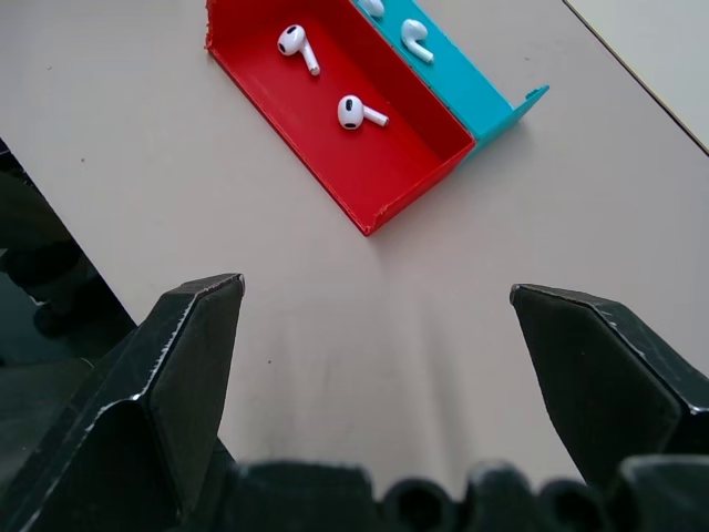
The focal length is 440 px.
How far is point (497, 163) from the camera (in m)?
0.283
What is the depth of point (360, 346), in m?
0.225
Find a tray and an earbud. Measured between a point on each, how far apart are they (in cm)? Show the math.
Tray: pixel (374, 169), depth ≈ 25.8 cm
Earbud: pixel (291, 41), depth ≈ 25.7 cm
Offset in the image plane ≈ 9.0 cm
Depth offset = 25.8 - 25.7 = 0.1 cm
Distance = √(offset in the image plane² + depth offset²) = √(9.0² + 0.1²) = 9.0 cm
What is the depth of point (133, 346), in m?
0.064
